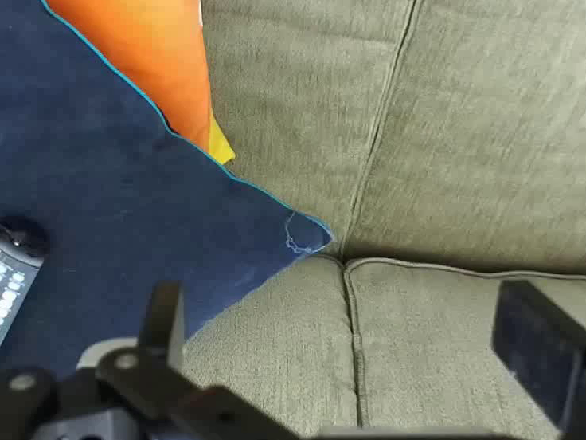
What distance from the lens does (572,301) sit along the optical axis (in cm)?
86.9

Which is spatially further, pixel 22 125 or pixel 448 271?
pixel 448 271

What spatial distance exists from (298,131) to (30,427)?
756mm

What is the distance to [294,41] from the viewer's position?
762 millimetres

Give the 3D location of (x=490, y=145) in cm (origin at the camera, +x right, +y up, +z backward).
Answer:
(28.6, 10.9, -89.1)

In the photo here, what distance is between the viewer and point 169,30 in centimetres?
55.7

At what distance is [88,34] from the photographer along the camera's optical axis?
50.9cm

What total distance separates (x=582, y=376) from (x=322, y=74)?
703 millimetres

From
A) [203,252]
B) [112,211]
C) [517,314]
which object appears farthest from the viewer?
[203,252]

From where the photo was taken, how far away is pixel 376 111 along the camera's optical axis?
0.833 m

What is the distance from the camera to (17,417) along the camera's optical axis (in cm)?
9.2

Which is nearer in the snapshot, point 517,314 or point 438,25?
point 517,314

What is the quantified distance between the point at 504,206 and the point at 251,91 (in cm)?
44.5

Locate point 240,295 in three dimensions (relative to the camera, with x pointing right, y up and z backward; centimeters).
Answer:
(-5.1, -7.3, -56.1)

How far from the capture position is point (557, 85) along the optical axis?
858mm

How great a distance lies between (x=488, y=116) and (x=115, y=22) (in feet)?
1.830

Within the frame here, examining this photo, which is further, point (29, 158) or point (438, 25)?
point (438, 25)

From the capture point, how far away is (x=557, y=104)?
875mm

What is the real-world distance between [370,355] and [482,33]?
0.449 meters

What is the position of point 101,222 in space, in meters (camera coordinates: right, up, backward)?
(-0.155, -0.002, -0.459)

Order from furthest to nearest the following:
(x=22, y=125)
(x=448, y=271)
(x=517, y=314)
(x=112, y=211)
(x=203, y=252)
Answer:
(x=448, y=271) → (x=203, y=252) → (x=112, y=211) → (x=22, y=125) → (x=517, y=314)

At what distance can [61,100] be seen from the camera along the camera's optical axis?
1.436ft

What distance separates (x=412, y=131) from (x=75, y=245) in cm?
55.0
